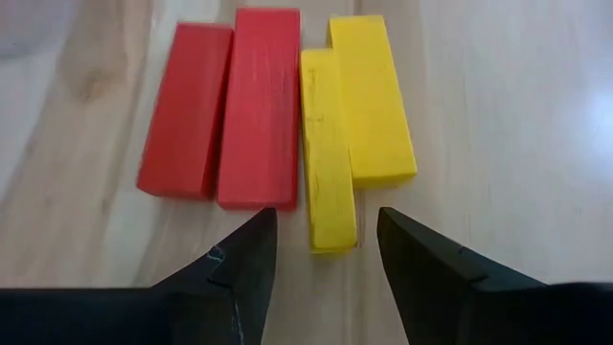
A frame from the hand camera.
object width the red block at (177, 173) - 0.026 m.
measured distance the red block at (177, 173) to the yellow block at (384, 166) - 0.077 m.
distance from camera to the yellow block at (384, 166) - 0.117 m.
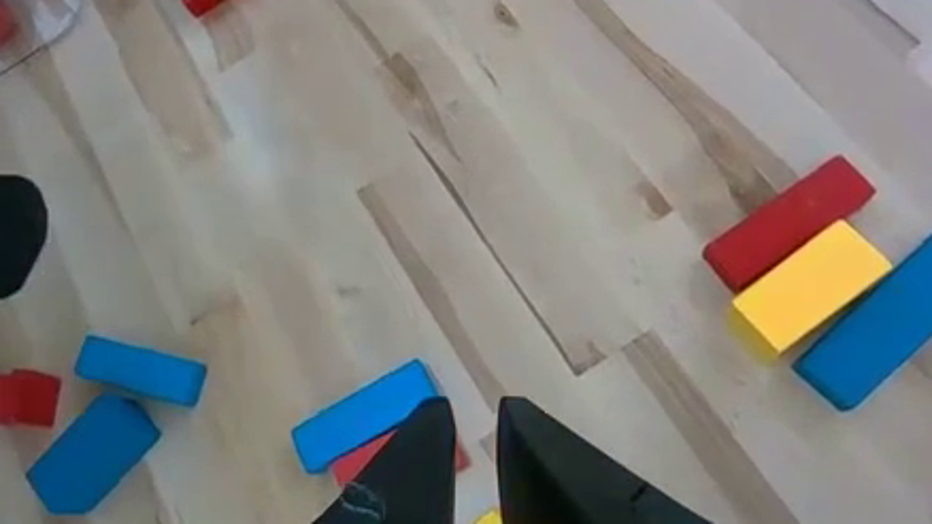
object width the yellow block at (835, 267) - 0.029 m.
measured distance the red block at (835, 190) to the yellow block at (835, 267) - 0.046 m.
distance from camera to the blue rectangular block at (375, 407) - 0.343 m.
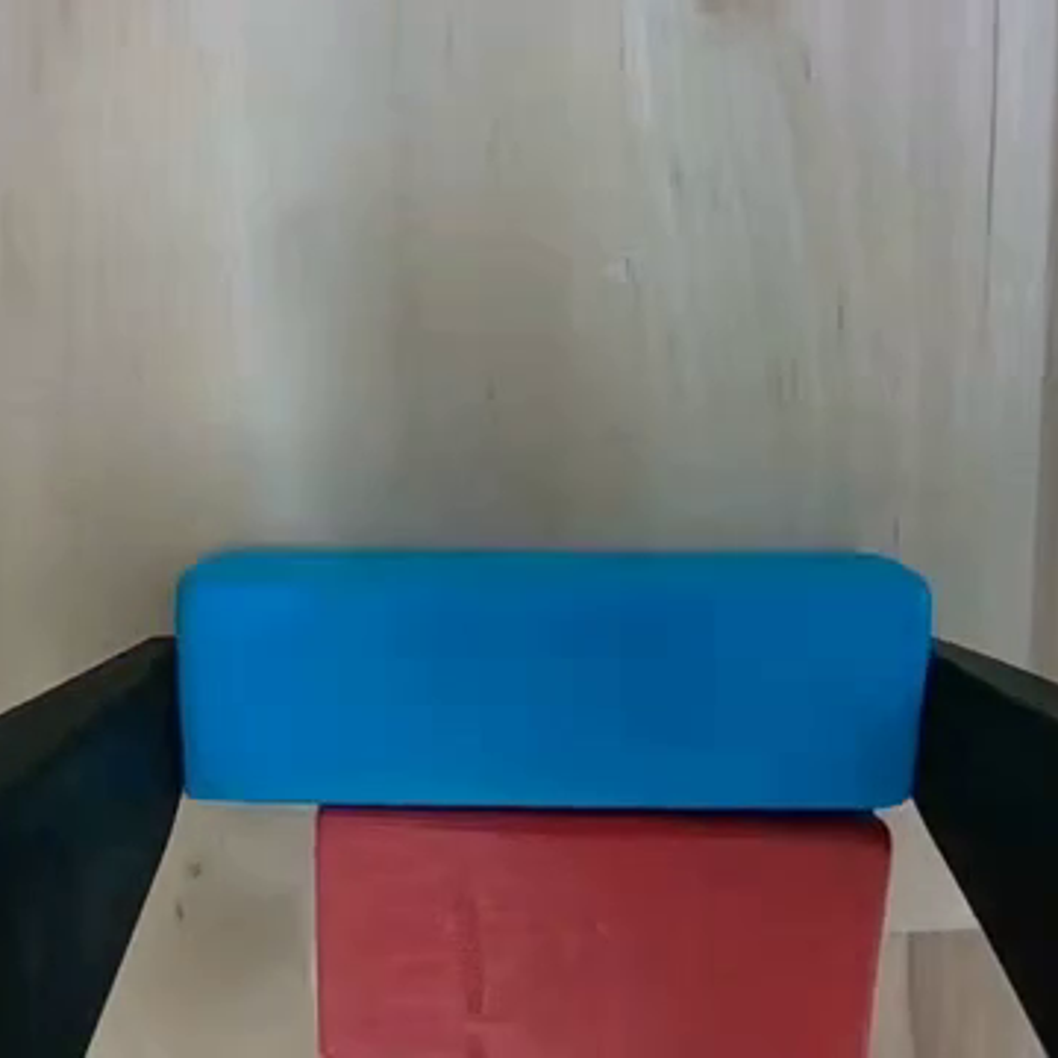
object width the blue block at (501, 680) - 0.025 m.
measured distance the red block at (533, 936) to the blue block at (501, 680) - 0.027 m.
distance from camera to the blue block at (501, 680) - 0.092 m.
